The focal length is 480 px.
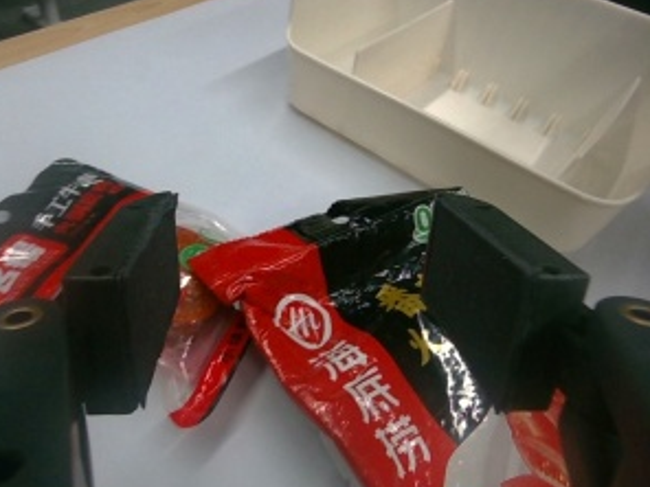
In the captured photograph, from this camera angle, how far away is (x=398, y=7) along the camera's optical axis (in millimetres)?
381

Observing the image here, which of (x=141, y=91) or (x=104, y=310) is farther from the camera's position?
(x=141, y=91)

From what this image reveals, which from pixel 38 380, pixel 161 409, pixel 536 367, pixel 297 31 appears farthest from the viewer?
pixel 297 31

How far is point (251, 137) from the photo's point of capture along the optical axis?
316mm

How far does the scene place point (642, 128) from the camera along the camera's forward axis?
0.324 metres

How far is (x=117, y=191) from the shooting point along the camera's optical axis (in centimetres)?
24.7

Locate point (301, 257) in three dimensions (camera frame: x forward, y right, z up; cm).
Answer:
(21.2, -1.1, -0.6)

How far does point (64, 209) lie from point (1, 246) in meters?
0.035

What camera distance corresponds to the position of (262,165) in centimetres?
29.9

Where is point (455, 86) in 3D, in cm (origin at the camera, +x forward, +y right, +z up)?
(38.8, 10.1, 12.4)

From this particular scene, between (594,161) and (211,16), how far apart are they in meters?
0.332

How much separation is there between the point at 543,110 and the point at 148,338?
359 millimetres

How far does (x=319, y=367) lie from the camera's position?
18.5 cm

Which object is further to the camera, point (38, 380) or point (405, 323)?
point (405, 323)

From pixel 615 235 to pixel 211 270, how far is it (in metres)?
0.257

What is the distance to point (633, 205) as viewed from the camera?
34.4 centimetres

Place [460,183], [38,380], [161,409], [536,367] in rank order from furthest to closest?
1. [460,183]
2. [161,409]
3. [536,367]
4. [38,380]

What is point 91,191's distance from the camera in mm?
243

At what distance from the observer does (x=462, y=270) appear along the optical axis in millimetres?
98

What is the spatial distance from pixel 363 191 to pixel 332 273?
93 mm

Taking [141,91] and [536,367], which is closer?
[536,367]

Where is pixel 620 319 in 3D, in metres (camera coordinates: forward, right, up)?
(0.074, 0.043, -0.011)

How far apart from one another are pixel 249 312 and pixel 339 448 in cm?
6.2
